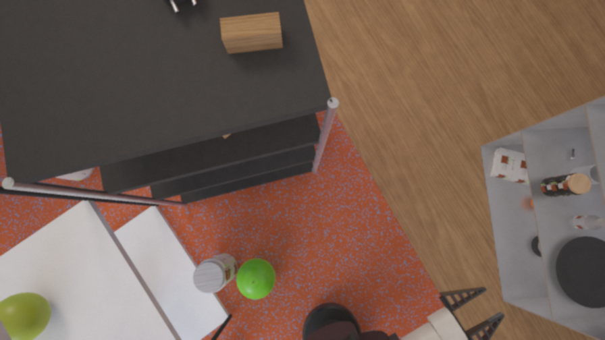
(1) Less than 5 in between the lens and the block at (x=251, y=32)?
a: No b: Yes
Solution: a
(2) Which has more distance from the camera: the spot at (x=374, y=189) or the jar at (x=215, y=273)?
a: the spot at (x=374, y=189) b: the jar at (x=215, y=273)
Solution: a
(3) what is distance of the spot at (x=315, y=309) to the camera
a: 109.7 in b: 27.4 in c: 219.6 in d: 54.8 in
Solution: b
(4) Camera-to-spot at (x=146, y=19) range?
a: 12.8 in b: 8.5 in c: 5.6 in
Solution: a
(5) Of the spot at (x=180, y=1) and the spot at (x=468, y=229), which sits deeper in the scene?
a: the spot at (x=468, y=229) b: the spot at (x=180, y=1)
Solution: a
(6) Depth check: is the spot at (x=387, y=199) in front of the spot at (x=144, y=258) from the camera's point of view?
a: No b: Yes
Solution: a
